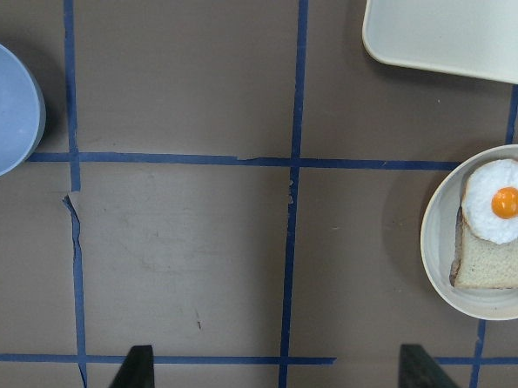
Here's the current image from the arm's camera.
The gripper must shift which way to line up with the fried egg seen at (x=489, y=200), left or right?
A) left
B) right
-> B
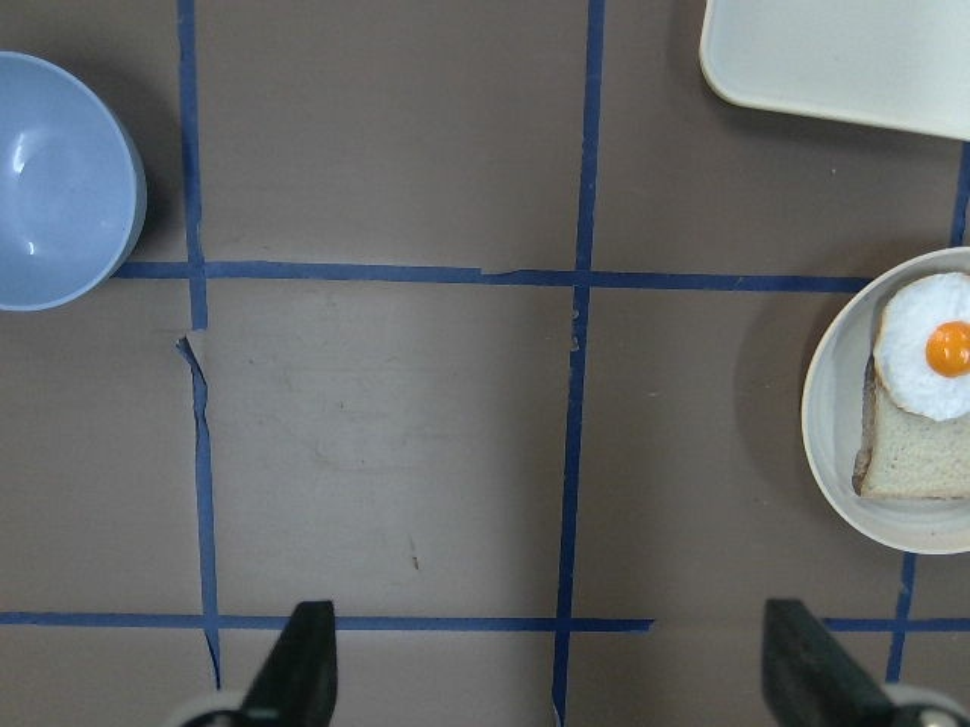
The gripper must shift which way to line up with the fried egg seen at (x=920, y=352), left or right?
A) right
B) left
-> A
